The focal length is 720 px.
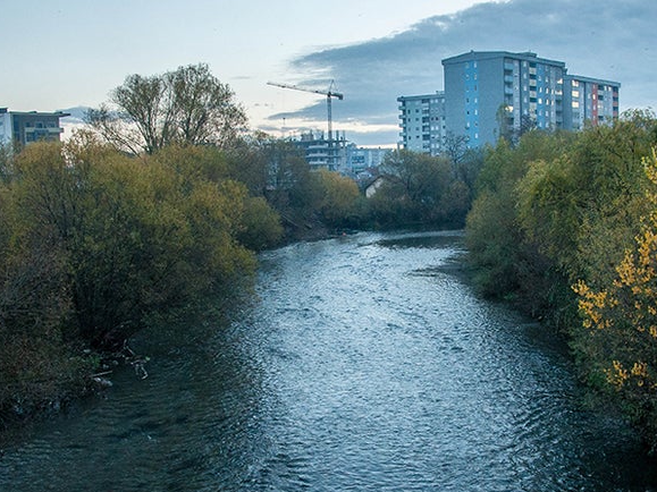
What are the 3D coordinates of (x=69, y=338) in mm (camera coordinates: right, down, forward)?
(-9989, 3616, 28368)

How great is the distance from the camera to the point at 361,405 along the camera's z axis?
22.4 meters

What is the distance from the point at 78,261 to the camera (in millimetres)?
28013

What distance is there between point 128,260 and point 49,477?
12.7 metres

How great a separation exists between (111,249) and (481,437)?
1654 cm

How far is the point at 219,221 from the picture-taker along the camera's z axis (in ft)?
118

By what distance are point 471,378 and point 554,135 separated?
2641 centimetres

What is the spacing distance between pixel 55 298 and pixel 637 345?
17548 mm

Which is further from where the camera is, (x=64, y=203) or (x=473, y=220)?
(x=473, y=220)

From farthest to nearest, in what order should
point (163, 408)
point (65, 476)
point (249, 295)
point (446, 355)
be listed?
point (249, 295) > point (446, 355) > point (163, 408) > point (65, 476)

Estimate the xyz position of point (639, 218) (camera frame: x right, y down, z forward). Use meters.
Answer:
(8.18, -0.73, 18.53)

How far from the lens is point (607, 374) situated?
663 inches

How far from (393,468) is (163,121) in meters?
45.0

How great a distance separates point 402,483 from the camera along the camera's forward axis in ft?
54.5

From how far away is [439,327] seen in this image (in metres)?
32.7

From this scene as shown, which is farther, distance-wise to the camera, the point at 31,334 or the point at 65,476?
the point at 31,334

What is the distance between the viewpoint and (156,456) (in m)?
18.9

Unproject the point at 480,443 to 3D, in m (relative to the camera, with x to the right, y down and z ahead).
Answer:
(4.07, 5.30, 18.73)

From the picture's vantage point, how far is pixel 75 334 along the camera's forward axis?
28.7m

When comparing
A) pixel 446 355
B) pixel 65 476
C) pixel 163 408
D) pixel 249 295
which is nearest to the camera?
pixel 65 476

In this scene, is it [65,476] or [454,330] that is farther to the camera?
[454,330]

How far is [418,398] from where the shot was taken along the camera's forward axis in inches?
893

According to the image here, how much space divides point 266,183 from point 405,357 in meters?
53.9
